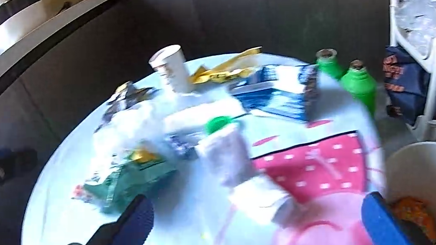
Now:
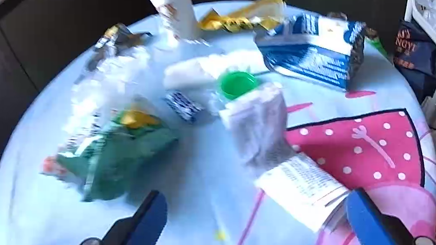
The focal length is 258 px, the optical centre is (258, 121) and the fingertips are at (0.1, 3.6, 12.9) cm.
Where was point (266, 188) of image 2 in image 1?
[235, 201]
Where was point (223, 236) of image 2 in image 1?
[206, 237]
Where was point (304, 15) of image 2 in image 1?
[269, 65]
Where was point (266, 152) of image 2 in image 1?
[235, 174]
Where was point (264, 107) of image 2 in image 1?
[223, 140]
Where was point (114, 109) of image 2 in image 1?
[126, 149]
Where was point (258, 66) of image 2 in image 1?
[237, 110]
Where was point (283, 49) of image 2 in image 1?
[253, 95]
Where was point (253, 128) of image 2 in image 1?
[219, 157]
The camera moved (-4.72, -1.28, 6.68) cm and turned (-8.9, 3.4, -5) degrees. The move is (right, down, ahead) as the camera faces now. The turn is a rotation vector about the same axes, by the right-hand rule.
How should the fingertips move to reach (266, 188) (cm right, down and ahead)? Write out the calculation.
In image 1: (235, 201)
Lens distortion: small
Corrected for the turn = (235, 201) rotated by (8.9, -3.4, 5) degrees = (216, 156)
Shift in x = 216 - 266 = -50 px
Pixels from centre = 216 - 258 = -42 px
Depth = (focal length * move right - pixels from centre * move ahead) / shift = (258 * (-4.72) - (-42) * 6.68) / (-50) = (-1217.76 - (-280.56)) / (-50) = -937.2 / (-50) = 18.7 cm
Right of the camera = (x - centre x) * depth / focal length = (266 - 258) * 18.7 / 258 = 0.6 cm
Down from the camera = (y - centre y) * depth / focal length = (188 - 121) * 18.7 / 258 = 4.9 cm
From the fingertips = (right, down, depth) - fingertips = (0.6, 4.9, 18.7) - (0.1, 3.6, 12.9) = (0.5, 1.3, 5.8) cm
Between the fingers? no
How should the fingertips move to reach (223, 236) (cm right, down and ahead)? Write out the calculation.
In image 1: (206, 237)
Lens distortion: large, but it mostly cancels out here
Corrected for the turn = (206, 237) rotated by (8.9, -3.4, 5) degrees = (185, 188)
Shift in y = 188 - 236 = -48 px
Pixels from centre = 188 - 121 = 67 px
Depth = (focal length * move down - pixels from centre * move ahead) / shift = (258 * (-1.28) - 67 * 6.68) / (-48) = (-330.24 - 447.56) / (-48) = -777.8 / (-48) = 16.2 cm
Right of the camera ≈ -2.4 cm
Down from the camera ≈ 7.8 cm
From the fingertips = (right, down, depth) - fingertips = (-2.4, 7.8, 16.2) - (0.1, 3.6, 12.9) = (-2.5, 4.2, 3.3) cm
Between the fingers? no
